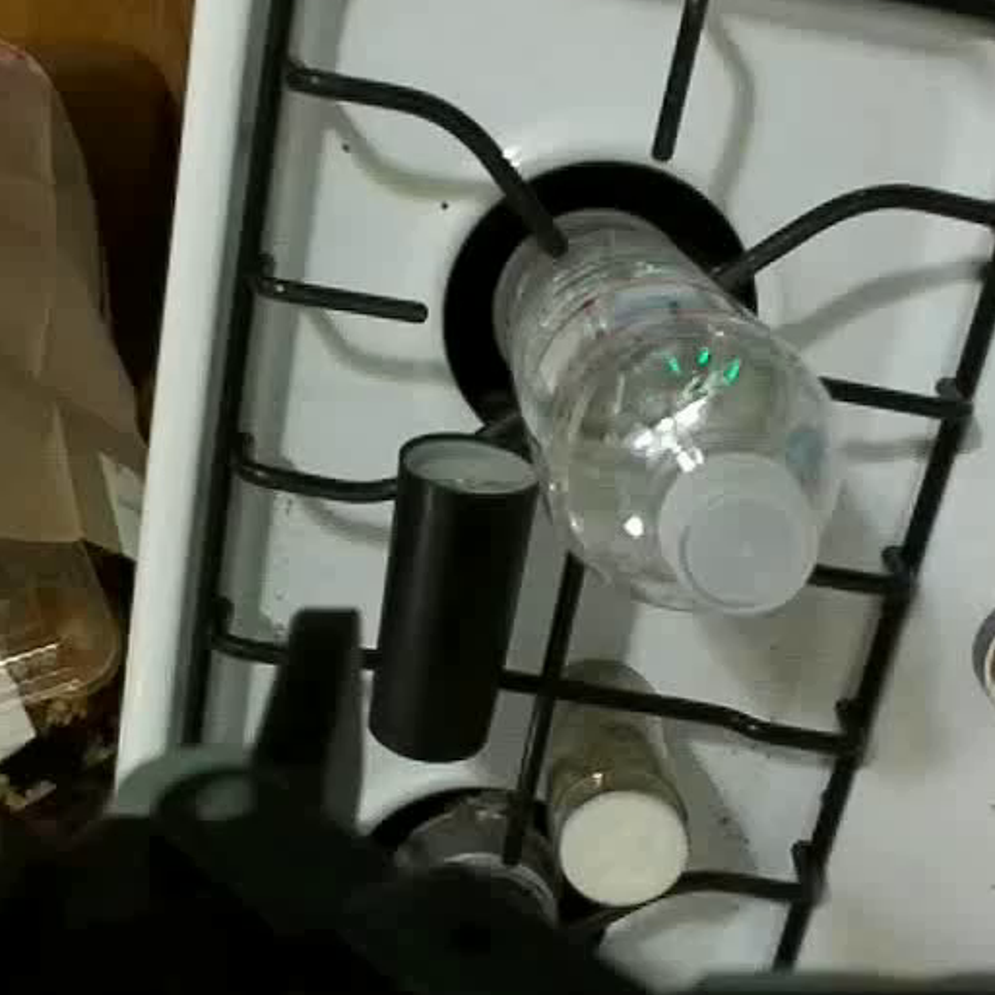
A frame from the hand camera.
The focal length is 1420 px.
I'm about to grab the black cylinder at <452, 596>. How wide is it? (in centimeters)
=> 3.8 centimeters
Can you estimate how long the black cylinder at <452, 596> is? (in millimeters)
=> 100 millimeters
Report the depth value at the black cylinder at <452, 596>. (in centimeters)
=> 40.6 centimeters
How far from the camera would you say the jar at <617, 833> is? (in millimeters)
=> 428 millimeters
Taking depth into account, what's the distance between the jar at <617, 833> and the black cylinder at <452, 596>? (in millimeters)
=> 91 millimeters
